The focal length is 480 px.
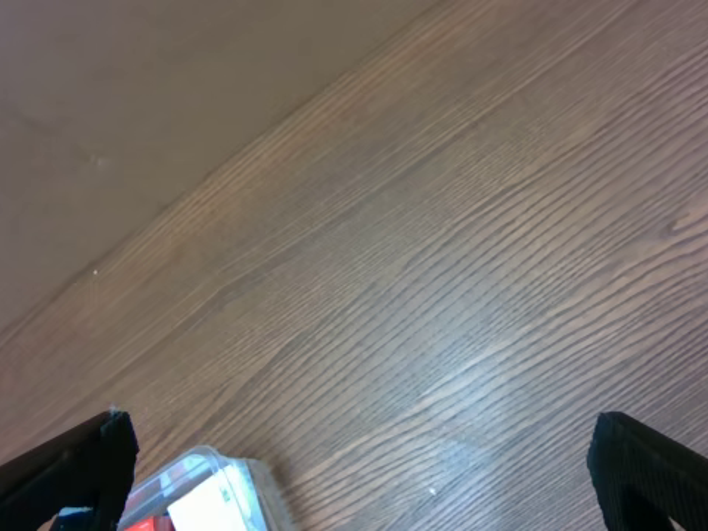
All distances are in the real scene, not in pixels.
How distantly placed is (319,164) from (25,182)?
0.303 m

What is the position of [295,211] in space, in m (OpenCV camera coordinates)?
(-0.067, -0.062, 0.548)

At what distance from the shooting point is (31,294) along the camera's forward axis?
1.999 ft

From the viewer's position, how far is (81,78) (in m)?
0.425

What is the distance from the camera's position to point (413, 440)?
1.405ft

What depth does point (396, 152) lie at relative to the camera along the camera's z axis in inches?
20.90

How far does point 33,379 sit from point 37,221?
21.0 centimetres

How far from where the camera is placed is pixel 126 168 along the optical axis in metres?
0.529

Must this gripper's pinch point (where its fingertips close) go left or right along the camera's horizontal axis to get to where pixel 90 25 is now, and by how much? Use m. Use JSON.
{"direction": "left", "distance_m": 0.219}

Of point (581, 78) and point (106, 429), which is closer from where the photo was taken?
point (106, 429)

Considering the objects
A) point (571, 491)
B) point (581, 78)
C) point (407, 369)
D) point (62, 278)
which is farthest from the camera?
point (62, 278)

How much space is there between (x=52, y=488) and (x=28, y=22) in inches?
16.77

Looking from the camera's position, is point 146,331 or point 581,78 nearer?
point 581,78

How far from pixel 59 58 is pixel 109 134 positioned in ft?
0.307

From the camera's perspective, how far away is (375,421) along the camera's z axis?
444mm

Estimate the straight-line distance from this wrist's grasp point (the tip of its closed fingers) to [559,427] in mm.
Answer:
358

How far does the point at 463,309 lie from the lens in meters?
0.451

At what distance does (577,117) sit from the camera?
47.6 cm

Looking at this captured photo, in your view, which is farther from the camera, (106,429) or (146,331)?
(146,331)

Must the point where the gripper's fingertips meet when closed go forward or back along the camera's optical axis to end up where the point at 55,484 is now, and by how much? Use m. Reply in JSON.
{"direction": "back", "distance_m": 0.022}

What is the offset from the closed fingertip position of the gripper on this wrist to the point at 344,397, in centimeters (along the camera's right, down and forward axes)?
(-0.9, 9.3, 36.6)

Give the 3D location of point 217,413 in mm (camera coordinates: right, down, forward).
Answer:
(-142, 154, 498)

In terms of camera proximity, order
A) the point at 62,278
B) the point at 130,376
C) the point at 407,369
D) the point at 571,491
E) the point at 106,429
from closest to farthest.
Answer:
the point at 106,429
the point at 571,491
the point at 407,369
the point at 130,376
the point at 62,278

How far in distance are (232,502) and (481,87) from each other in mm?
482

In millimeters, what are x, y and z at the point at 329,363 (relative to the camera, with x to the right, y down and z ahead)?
(-24, 98, 477)

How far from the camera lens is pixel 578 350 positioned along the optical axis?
0.408 metres

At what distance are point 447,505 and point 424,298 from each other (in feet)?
0.598
